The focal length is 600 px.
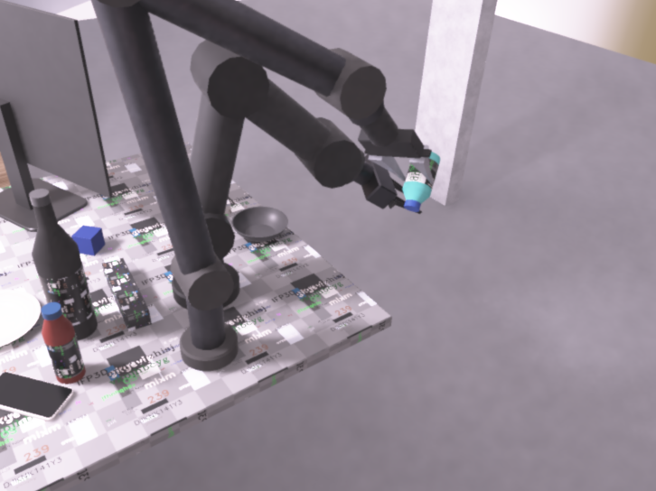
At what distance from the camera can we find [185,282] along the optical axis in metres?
0.973

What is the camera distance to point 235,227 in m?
1.416

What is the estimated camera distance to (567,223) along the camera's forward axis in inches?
109.53

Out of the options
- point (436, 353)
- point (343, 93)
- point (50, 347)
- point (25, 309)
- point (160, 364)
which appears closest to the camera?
point (343, 93)

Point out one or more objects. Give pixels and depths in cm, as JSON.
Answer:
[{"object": "phone", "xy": [27, 396], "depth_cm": 100.8}, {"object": "bottle", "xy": [61, 345], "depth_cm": 99.2}]

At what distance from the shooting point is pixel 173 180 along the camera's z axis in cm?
85.9

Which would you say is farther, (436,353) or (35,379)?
(436,353)

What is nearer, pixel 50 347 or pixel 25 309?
pixel 50 347

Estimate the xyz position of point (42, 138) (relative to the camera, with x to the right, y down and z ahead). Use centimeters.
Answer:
(-63.4, -23.8, 133.5)

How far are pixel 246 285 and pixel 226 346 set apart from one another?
0.722ft

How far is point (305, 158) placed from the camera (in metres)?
1.184

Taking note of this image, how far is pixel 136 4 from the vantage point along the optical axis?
28.17 inches

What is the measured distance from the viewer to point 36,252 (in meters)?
1.022

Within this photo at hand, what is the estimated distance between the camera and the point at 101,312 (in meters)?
1.196

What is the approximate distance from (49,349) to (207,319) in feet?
0.866

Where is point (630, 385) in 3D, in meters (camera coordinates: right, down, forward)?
(0.997, 0.464, 1.977)

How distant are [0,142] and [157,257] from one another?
0.460 meters

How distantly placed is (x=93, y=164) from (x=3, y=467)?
634 mm
